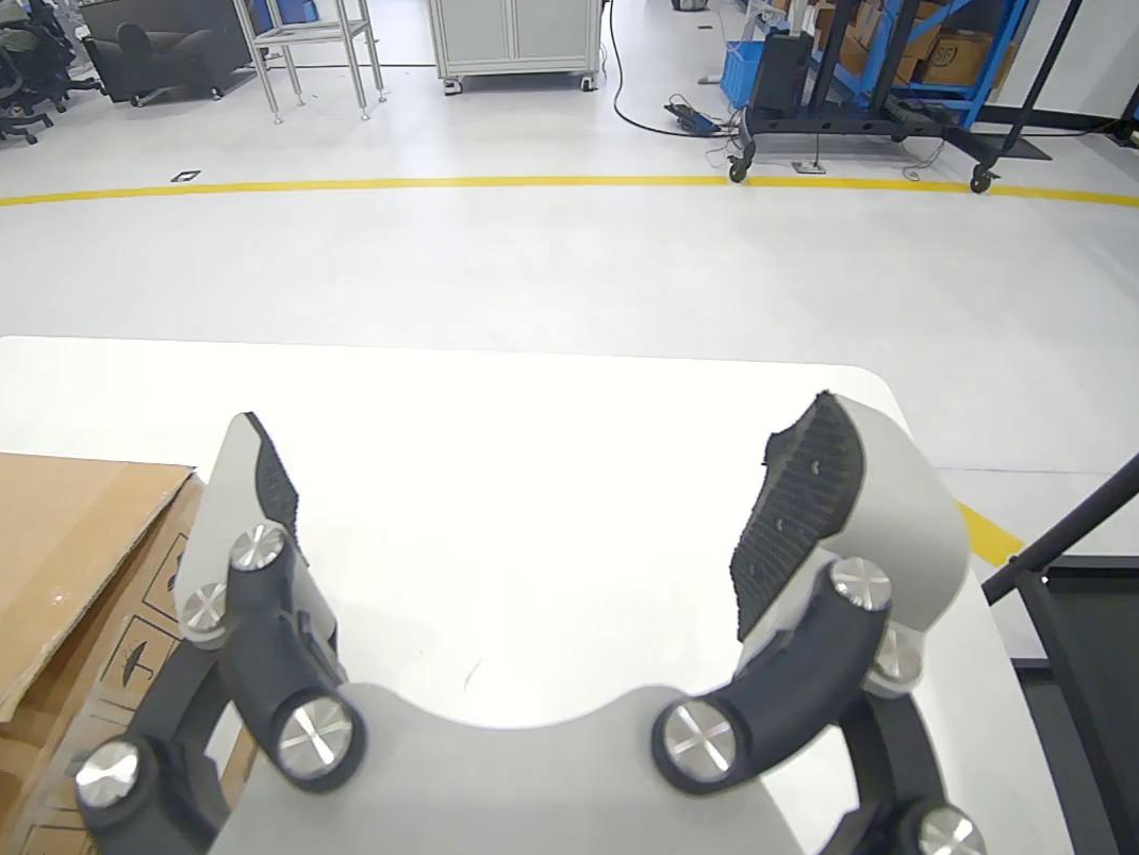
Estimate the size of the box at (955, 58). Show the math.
Actual size ≈ 25.1 cm
Edges: (945, 85), (966, 30)
Apparent size = √((966 - 945)² + (85 - 30)²) = 59 px
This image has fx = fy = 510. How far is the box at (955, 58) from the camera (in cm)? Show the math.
Depth = focal length × actual size / apparent size = 510 × 25.1 / 59 = 217.0 cm
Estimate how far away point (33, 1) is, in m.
3.389
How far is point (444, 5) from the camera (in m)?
2.757
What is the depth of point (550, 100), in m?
2.924
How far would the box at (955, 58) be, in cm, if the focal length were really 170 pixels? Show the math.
Depth = focal length × actual size / apparent size = 170 × 25.1 / 59 = 72.3 cm
